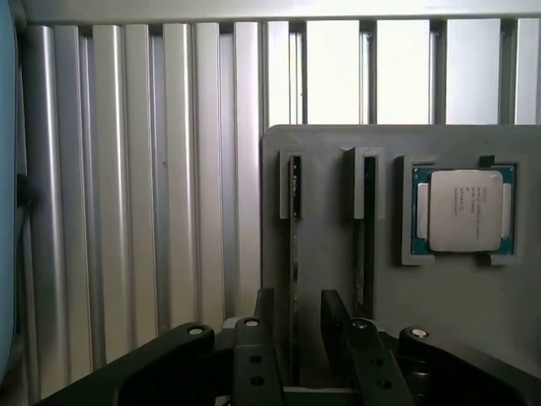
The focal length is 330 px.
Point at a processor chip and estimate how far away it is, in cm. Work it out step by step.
Location: (467, 205)
Endpoints: (464, 252), (467, 170)
Apparent size = sqrt((467 - 464)^2 + (252 - 170)^2) = 82 px
Actual size ≈ 4.2 cm
Depth = focal length * actual size / apparent size = 330 * 4.2 / 82 = 16.9 cm
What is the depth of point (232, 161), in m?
0.19
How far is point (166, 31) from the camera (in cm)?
18.6
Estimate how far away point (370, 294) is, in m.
0.16
